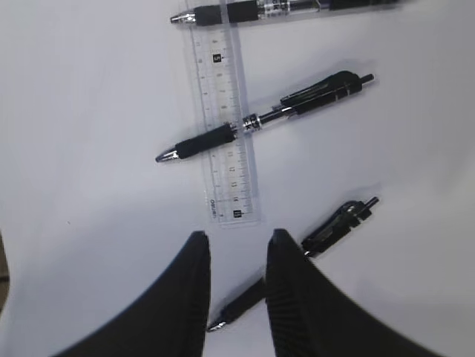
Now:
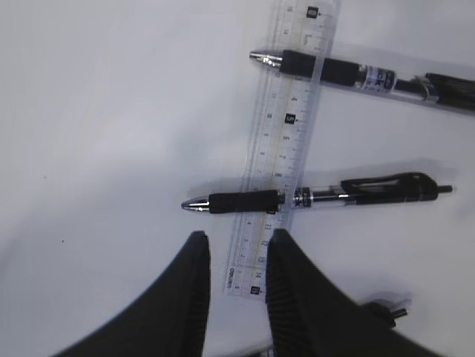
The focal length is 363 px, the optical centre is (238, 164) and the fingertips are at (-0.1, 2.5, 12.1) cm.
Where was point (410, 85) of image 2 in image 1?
[303, 3]
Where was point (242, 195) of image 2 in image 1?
[201, 137]
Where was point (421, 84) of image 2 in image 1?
out of view
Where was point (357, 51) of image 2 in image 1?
out of view
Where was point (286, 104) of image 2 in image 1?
[210, 47]
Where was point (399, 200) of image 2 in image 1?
[332, 100]
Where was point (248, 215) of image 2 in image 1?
[210, 150]
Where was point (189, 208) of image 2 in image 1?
[162, 160]
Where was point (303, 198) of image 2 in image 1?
[252, 121]
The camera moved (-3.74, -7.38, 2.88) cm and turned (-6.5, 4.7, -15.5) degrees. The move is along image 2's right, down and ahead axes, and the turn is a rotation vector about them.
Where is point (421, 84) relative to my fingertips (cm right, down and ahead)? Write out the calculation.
Match in image 1: out of view, so can't triangulate
Estimated depth ~ 18.3 cm
Right of the camera = (x - centre x) * depth / focal length = (421 - 238) * 18.3 / 363 = 9.2 cm
Down from the camera = (y - centre y) * depth / focal length = (84 - 164) * 18.3 / 363 = -4.0 cm
From the fingertips = (right, down, depth) - fingertips = (9.2, -4.0, 18.3) - (-0.1, 2.5, 12.1) = (9.3, -6.5, 6.2) cm
Between the fingers? no
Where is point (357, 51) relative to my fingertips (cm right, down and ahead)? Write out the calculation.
Match in image 1: out of view, so can't triangulate
Estimated depth ~ 18.9 cm
Right of the camera = (x - centre x) * depth / focal length = (357 - 238) * 18.9 / 363 = 6.2 cm
Down from the camera = (y - centre y) * depth / focal length = (51 - 164) * 18.9 / 363 = -5.9 cm
From the fingertips = (right, down, depth) - fingertips = (6.2, -5.9, 18.9) - (-0.1, 2.5, 12.1) = (6.3, -8.4, 6.8) cm
Between the fingers? no
